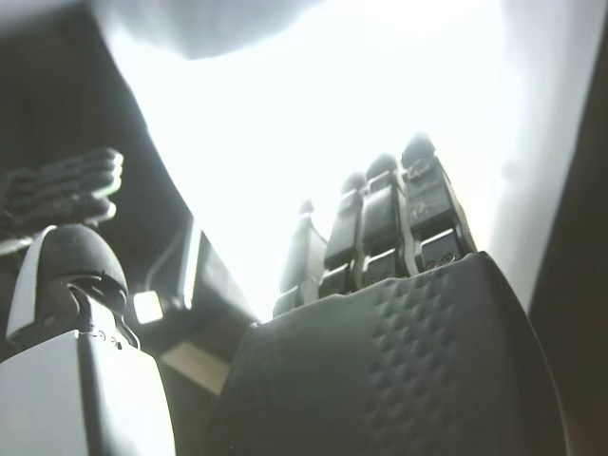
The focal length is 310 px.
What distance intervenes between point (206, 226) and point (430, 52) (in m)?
0.512

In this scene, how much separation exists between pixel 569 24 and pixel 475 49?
73mm

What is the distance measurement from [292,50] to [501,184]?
28.5 cm

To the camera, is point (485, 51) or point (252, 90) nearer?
point (485, 51)

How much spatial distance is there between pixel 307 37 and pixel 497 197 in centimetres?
28.0

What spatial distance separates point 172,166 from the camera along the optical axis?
1.923 feet

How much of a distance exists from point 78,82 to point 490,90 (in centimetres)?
65.8

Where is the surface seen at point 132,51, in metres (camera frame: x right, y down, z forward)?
(-0.298, -0.295, 0.477)

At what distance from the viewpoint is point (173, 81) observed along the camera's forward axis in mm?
477

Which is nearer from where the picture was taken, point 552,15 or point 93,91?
point 552,15

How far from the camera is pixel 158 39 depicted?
0.447m

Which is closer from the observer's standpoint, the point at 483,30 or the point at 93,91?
the point at 483,30

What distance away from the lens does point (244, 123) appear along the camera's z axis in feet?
1.522

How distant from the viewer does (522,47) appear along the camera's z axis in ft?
0.891

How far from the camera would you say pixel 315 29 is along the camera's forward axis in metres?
0.346

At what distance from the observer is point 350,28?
330mm

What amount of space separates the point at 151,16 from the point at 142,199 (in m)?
0.308

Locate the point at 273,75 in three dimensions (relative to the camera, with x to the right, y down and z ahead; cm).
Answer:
(-6.7, -21.4, 40.1)

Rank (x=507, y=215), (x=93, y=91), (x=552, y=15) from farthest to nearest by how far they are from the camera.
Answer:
(x=93, y=91) > (x=507, y=215) > (x=552, y=15)

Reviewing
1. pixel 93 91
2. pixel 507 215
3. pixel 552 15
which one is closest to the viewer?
pixel 552 15

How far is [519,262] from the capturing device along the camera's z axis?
0.372m

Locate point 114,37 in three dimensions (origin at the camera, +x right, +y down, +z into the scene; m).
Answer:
(-0.326, -0.318, 0.476)

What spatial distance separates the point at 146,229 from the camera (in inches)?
23.57
